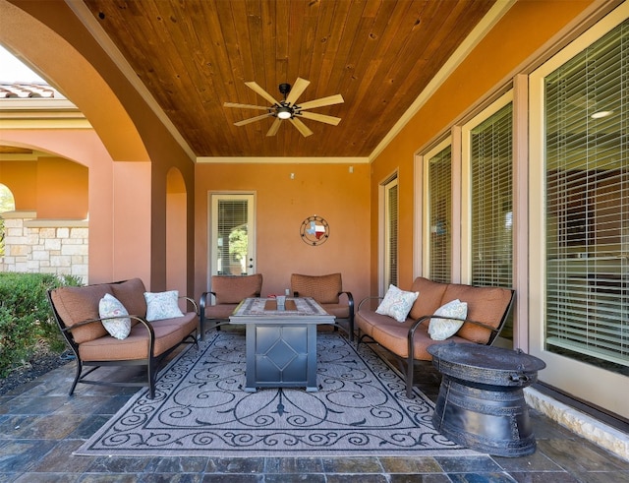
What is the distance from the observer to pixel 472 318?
8.63 feet

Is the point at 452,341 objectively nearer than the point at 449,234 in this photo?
Yes

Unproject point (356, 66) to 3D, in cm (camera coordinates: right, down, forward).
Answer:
(43, -179, 339)

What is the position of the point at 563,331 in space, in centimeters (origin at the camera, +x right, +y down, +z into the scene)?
(167, 60, 222)

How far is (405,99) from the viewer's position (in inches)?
164

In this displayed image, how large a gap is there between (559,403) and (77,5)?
14.7ft

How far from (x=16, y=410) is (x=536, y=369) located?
3.39 m

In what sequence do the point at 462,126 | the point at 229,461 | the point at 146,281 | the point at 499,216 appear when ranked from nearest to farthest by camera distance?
the point at 229,461 → the point at 499,216 → the point at 462,126 → the point at 146,281

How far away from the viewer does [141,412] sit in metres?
2.32

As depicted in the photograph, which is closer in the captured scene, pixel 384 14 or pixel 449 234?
pixel 384 14

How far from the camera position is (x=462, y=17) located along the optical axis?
8.87ft

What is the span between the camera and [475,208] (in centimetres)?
328

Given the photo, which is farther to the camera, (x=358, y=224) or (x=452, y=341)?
(x=358, y=224)

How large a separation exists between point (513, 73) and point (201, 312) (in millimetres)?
4155

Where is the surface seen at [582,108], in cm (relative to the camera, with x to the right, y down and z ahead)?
(172, -85, 213)

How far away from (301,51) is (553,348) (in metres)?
3.19

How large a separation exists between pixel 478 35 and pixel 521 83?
709 mm

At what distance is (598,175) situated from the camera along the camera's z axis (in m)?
2.03

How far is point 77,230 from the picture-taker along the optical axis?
5.70 meters

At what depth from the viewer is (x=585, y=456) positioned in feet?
5.78

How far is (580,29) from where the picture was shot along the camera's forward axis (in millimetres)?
2012

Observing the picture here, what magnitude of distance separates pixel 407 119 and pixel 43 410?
4.82 m

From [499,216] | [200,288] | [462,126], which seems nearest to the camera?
[499,216]
